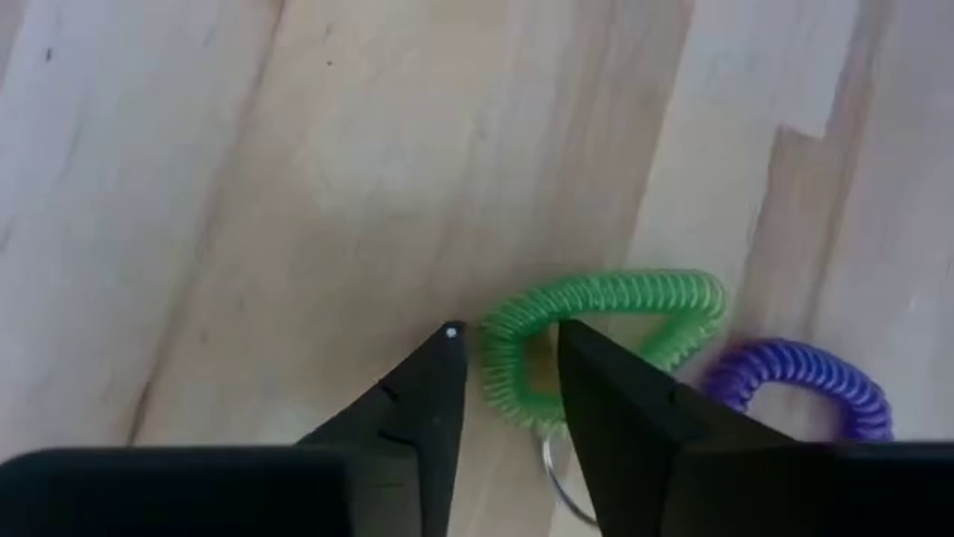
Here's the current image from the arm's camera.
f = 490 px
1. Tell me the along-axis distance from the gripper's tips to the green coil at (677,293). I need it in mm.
8 mm.
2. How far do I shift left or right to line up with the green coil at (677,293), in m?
Right: 0.036 m.
